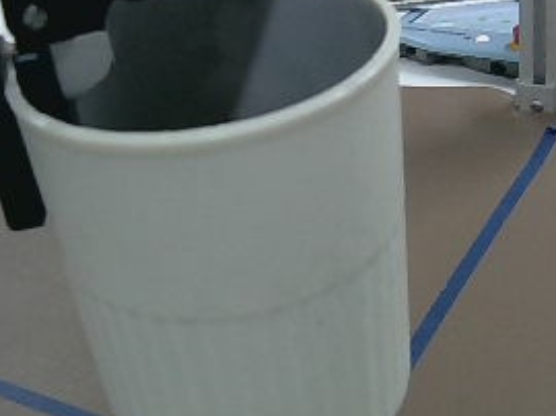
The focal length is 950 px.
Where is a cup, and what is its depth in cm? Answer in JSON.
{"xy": [223, 182], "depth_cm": 19.2}
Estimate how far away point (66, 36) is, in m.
0.19
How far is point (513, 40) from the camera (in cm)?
98.5
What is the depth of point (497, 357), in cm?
47.4
